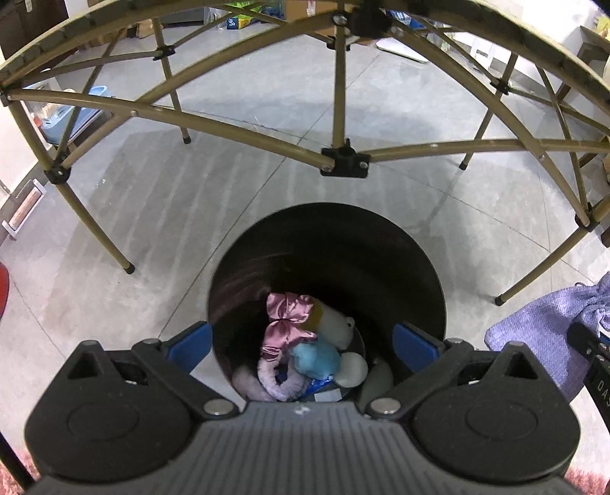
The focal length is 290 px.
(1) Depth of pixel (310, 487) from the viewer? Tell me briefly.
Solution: Depth: 3.7 centimeters.
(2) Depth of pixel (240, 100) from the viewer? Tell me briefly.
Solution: Depth: 87.2 centimeters.
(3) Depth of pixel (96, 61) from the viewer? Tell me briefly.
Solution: Depth: 29.0 centimeters.
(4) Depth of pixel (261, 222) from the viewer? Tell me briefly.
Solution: Depth: 27.9 centimeters.
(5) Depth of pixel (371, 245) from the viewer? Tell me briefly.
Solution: Depth: 32.6 centimeters.
